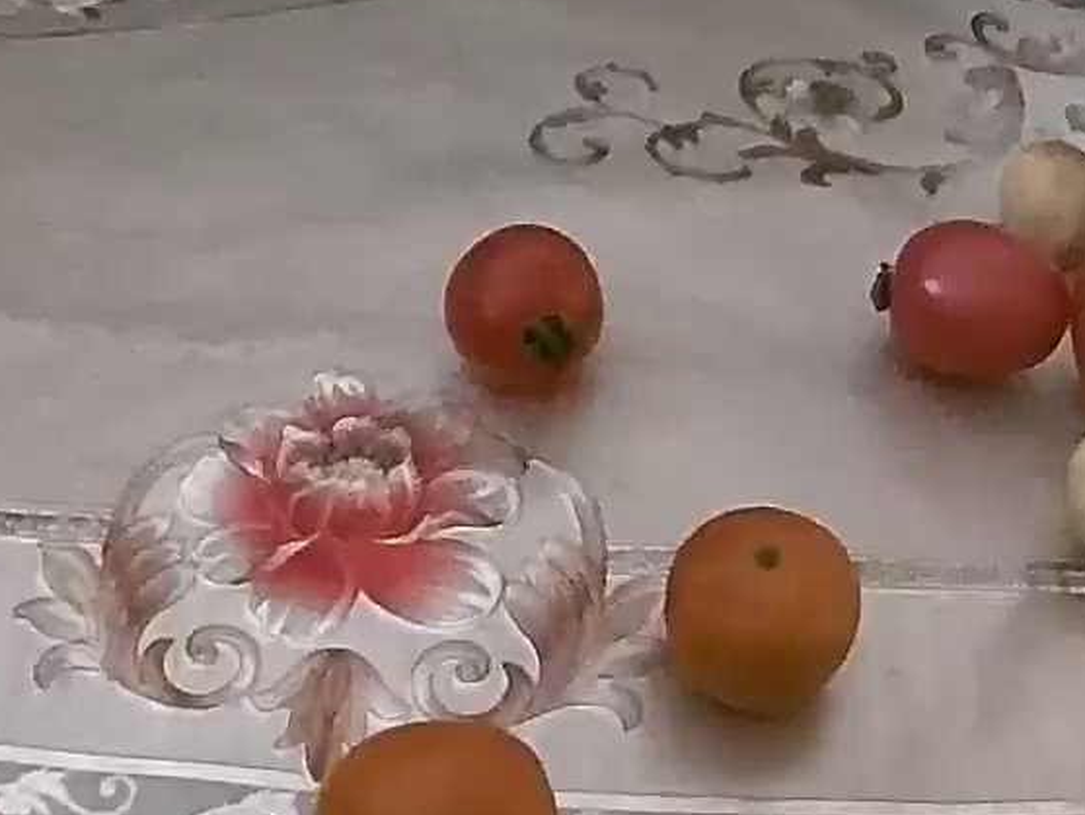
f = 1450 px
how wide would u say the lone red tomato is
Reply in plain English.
I'd estimate 1.1 inches.
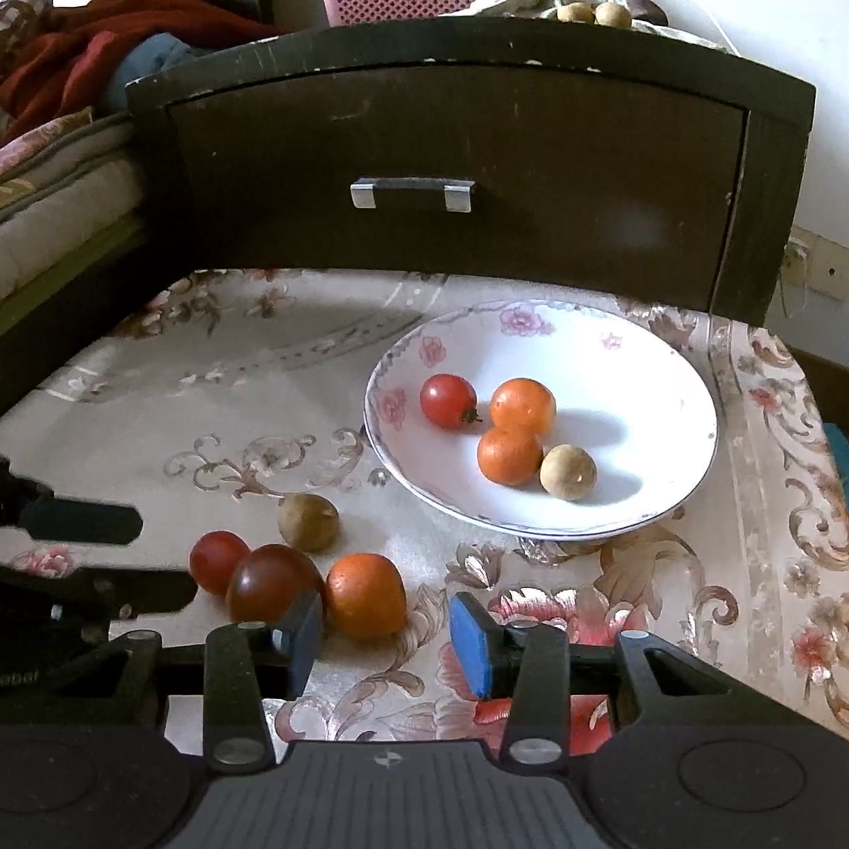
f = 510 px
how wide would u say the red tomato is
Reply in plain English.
I'd estimate 1.2 inches.
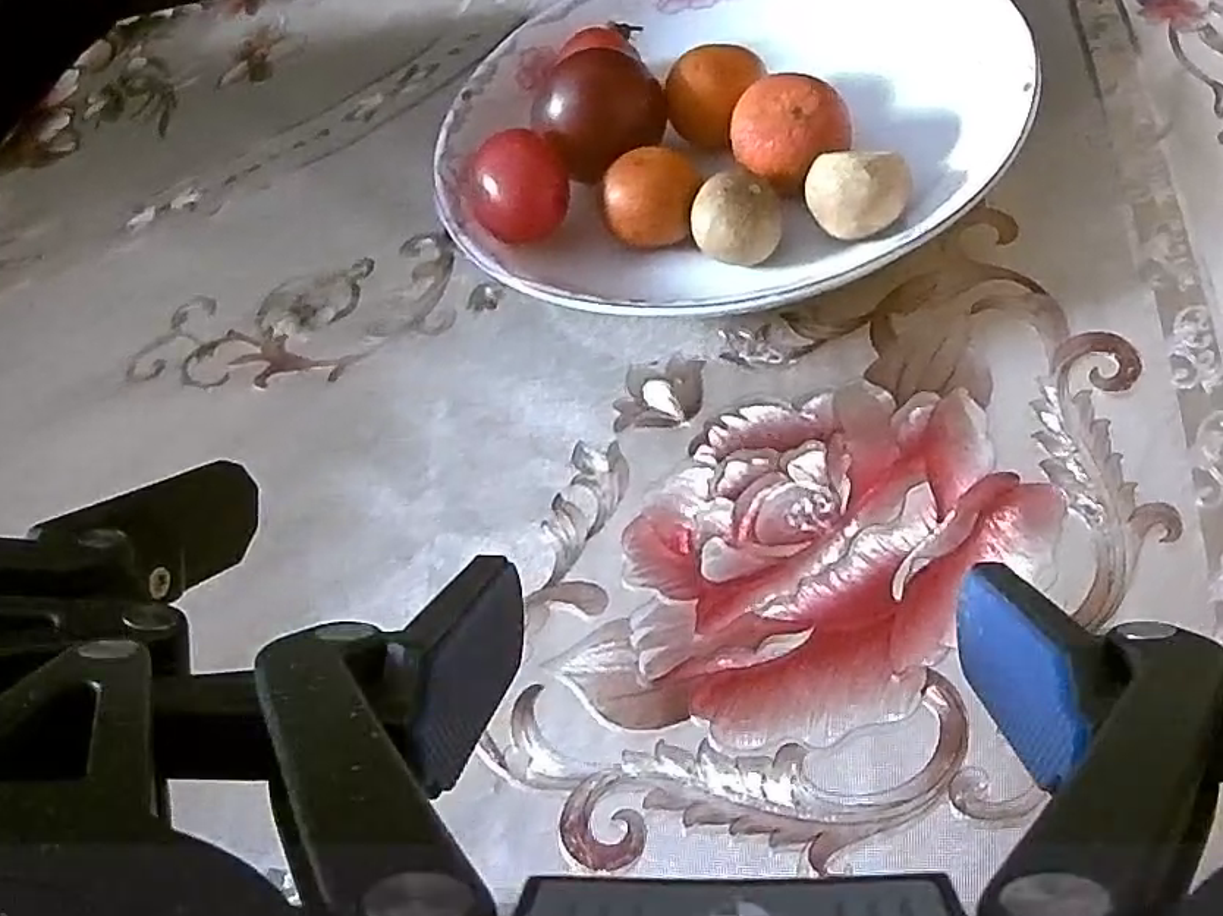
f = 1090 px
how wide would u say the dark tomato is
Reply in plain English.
I'd estimate 1.4 inches.
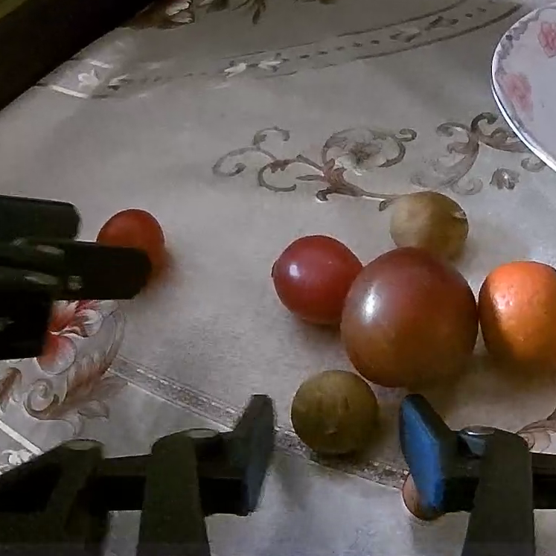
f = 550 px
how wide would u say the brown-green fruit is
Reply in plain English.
I'd estimate 1.0 inches.
